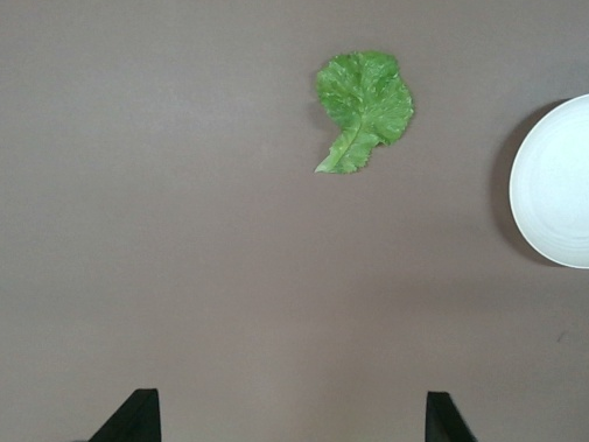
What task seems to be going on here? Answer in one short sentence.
The gripper seems to be about to pick up the green leaf, perhaps to put it on the plate.
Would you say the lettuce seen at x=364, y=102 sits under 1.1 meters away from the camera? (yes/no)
Yes.
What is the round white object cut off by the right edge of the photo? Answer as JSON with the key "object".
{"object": "plate"}
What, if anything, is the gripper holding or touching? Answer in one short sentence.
The gripper is not holding or touching anything.
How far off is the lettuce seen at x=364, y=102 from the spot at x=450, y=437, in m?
~0.519 meters.
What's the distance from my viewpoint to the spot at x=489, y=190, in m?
~0.599 meters.
